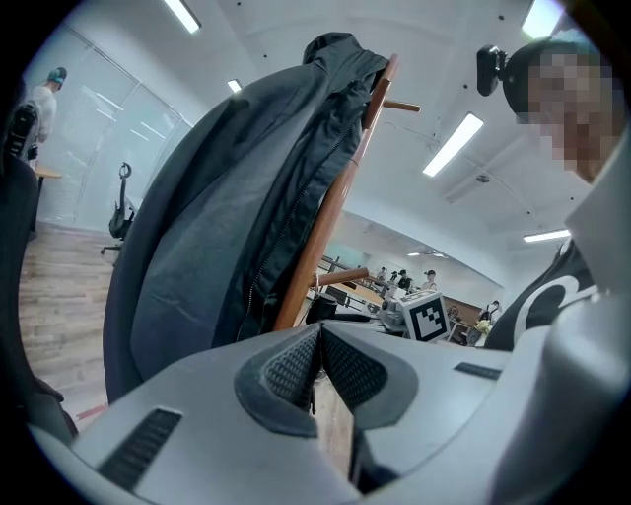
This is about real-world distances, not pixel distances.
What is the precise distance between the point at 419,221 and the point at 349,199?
1631 mm

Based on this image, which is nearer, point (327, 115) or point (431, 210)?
point (327, 115)

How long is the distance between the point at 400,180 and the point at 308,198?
3.647 m

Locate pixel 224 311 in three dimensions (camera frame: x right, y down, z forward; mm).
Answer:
(-126, 81, 174)

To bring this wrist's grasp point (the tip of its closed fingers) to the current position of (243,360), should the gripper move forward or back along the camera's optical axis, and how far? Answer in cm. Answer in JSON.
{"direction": "back", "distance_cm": 5.7}

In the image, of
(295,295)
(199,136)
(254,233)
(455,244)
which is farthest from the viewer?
(455,244)

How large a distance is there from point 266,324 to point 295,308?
0.179ft

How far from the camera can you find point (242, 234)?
0.096 meters

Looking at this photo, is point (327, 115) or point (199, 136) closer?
point (199, 136)

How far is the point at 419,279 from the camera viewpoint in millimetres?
3563

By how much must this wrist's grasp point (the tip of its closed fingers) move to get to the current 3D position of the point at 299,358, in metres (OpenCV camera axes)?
(-0.018, 0.008, -0.036)

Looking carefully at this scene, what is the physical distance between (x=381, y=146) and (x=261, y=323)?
3.519 meters

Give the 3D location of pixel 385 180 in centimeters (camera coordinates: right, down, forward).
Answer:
(152.5, -158.3, 295.8)

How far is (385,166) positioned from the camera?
2862mm

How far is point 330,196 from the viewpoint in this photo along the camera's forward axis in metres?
0.211

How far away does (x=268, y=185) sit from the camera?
0.105m

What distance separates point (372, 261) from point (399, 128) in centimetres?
317.4

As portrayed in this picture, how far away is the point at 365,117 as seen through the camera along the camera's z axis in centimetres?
19.1

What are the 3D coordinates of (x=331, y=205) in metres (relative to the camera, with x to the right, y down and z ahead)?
(0.021, -0.066, 0.211)

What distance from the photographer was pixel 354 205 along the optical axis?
315.0cm

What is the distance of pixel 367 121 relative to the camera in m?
0.196

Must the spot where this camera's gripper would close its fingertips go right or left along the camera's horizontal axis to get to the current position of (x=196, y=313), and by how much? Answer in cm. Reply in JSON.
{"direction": "left", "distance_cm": 8.5}

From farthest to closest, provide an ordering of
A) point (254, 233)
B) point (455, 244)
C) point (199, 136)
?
point (455, 244) → point (254, 233) → point (199, 136)

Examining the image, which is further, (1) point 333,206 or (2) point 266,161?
(1) point 333,206

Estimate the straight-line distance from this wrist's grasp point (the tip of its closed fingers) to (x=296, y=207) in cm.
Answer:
13.4

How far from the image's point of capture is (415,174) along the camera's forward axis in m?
2.716

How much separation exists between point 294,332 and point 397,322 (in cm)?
16.3
